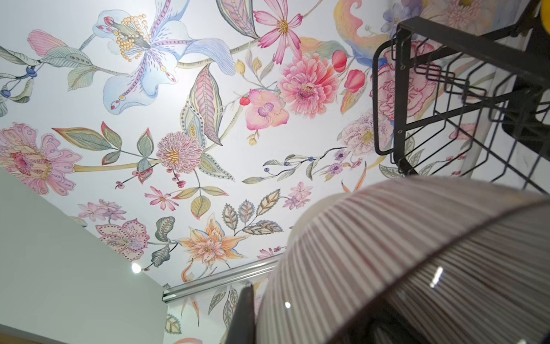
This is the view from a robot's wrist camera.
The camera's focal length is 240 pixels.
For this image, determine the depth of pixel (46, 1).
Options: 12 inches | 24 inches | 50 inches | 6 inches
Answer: 12 inches
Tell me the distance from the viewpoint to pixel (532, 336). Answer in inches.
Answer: 4 inches
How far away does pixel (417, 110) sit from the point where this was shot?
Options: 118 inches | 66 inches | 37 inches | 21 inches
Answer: 21 inches
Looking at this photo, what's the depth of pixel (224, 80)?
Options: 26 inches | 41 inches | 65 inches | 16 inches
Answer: 16 inches
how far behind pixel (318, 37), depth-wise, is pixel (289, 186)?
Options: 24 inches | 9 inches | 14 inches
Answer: 9 inches
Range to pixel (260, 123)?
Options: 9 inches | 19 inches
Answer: 19 inches
